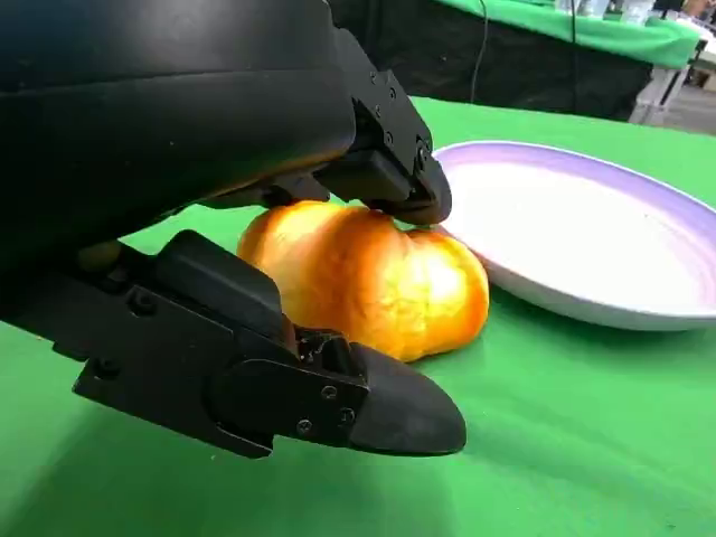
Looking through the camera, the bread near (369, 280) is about 14.3 cm away.
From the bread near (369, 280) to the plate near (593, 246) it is 18.8 cm.
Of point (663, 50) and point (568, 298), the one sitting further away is point (663, 50).
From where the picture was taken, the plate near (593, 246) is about 26.8 cm away.
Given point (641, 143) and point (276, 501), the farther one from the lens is point (641, 143).
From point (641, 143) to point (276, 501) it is 52.7 cm.
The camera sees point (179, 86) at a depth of 6.0 cm.
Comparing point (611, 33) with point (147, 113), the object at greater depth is point (611, 33).
